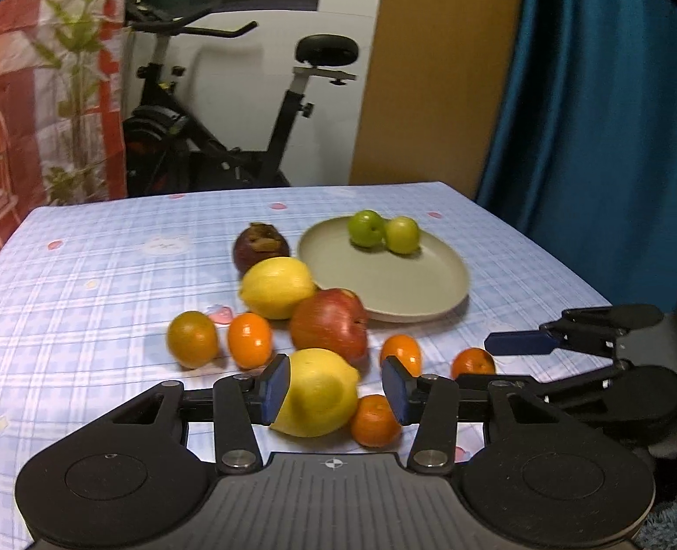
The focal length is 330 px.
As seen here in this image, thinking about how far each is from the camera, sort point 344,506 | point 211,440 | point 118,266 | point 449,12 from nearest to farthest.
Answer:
point 344,506 < point 211,440 < point 118,266 < point 449,12

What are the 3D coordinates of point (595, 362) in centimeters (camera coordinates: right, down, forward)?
(29.9, 9.9, 28.6)

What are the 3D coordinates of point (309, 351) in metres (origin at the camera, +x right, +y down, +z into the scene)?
(-0.018, 0.047, 0.201)

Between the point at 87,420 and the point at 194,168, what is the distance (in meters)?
1.181

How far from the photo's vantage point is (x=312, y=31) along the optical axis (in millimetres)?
1070

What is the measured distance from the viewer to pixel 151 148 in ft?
3.523

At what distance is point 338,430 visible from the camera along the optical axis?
0.692 feet

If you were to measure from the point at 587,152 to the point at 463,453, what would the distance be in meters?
0.575

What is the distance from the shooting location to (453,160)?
0.729 m

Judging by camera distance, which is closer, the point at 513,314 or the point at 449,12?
the point at 513,314

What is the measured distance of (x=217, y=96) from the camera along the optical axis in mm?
1244

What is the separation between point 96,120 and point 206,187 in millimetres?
536

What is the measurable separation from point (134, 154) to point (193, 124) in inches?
12.03

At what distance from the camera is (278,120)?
1018 millimetres

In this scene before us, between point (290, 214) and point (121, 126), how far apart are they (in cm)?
98.7

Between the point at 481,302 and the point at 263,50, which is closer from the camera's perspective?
the point at 481,302

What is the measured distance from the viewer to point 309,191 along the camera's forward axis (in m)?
0.571

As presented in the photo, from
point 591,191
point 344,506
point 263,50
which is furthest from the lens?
point 263,50

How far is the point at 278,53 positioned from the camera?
3.705ft

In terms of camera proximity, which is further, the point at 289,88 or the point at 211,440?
the point at 289,88

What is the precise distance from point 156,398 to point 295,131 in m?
1.413

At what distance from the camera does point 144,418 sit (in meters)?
0.073

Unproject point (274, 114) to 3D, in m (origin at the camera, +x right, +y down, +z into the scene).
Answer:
(-0.277, -0.697, 1.284)
